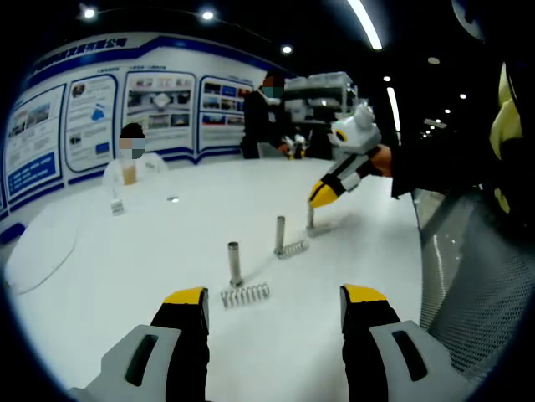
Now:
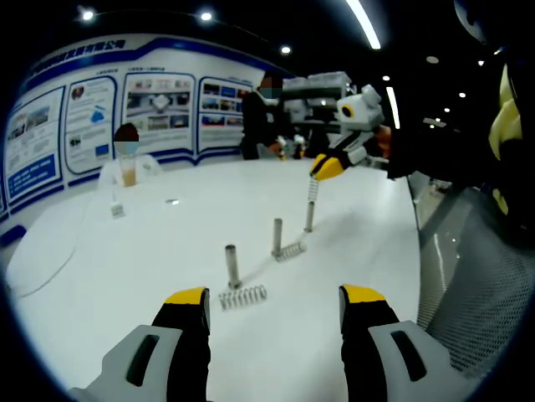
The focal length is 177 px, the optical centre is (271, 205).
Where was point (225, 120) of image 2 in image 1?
[226, 119]
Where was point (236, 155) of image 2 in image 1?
[237, 154]
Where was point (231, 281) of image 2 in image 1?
[233, 279]
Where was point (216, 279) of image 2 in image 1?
[218, 277]
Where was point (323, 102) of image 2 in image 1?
[324, 102]
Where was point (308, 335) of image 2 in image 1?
[311, 333]
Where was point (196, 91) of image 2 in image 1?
[197, 90]
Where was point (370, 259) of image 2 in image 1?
[372, 258]
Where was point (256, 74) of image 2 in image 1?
[257, 73]
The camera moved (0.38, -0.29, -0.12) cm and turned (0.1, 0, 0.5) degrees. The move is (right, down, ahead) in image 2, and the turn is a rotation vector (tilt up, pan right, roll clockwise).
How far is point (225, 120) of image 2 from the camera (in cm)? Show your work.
Match in image 1: (226, 119)
Lens distortion: too large to triangulate
Depth by eye ≈ 231.1 cm
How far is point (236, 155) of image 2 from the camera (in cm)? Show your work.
Match in image 1: (237, 154)
Lens distortion: small
Without the rotation = (237, 154) rotated by (-0.1, 0, -0.5) degrees = (237, 155)
Parallax in x = 237 - 236 = 1 px, too small to triangulate
Depth by eye ≈ 264.2 cm
